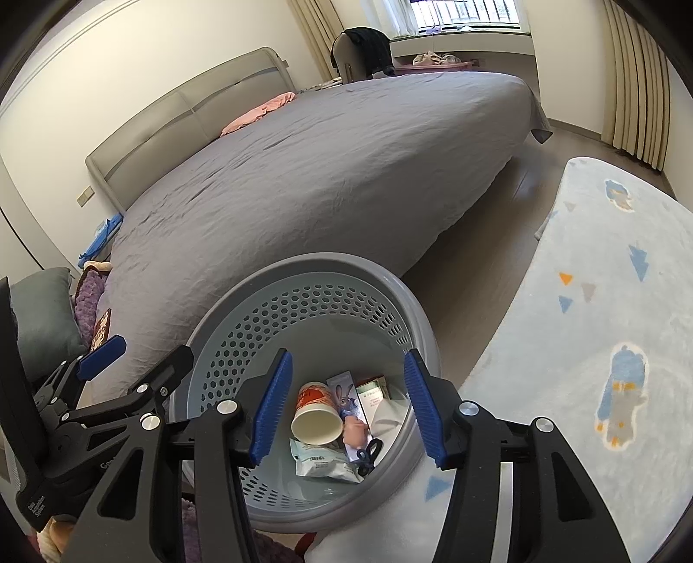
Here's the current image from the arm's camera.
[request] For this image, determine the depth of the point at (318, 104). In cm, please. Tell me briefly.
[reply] Estimated at 101 cm.
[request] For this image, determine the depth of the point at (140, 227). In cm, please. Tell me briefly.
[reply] Estimated at 74 cm.
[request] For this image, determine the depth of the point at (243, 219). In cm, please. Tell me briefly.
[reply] Estimated at 38 cm.
